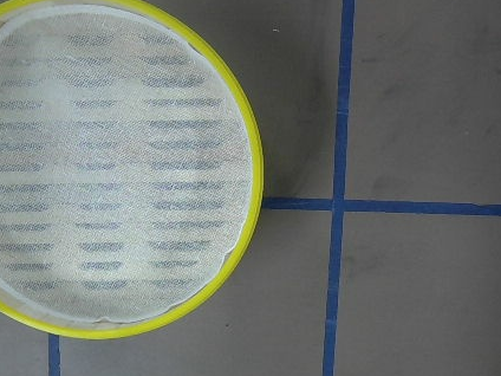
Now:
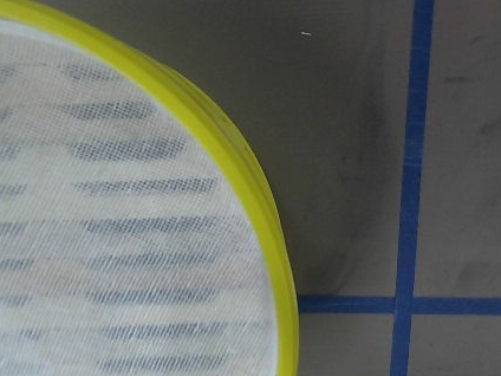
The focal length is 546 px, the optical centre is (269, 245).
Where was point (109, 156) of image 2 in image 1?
[164, 84]
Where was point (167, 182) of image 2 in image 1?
[194, 99]
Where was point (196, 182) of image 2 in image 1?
[210, 100]
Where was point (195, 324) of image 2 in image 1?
[208, 182]
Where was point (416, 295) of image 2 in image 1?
[346, 198]
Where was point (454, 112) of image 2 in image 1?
[367, 80]
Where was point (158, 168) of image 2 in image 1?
[190, 91]
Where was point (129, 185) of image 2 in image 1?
[174, 100]
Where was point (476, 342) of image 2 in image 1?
[385, 230]
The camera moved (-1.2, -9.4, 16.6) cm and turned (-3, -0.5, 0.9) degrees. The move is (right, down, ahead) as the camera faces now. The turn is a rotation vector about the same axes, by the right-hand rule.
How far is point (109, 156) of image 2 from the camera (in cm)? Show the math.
Match in image 1: (164, 84)
Lens distortion: small
Without the rotation = (164, 84) rotated by (3, 0.5, -0.9) degrees = (164, 54)
Parallax in y = 54 - 156 = -102 px
Pixels from centre = 54 - 245 = -191 px
Depth = (focal length * move down - pixels from centre * move ahead) / parallax = (546 * (-9.4) - (-191) * 16.6) / (-102) = (-5132.4 - (-3170.6)) / (-102) = -1961.8 / (-102) = 19.2 cm
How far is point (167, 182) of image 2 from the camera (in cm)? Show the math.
Match in image 1: (194, 99)
Lens distortion: small
Without the rotation = (194, 99) rotated by (3, 0.5, -0.9) degrees = (195, 69)
Parallax in y = 69 - 182 = -113 px
Pixels from centre = 69 - 245 = -176 px
Depth = (focal length * move down - pixels from centre * move ahead) / parallax = (546 * (-9.4) - (-176) * 16.6) / (-113) = (-5132.4 - (-2921.6)) / (-113) = -2210.8 / (-113) = 19.6 cm
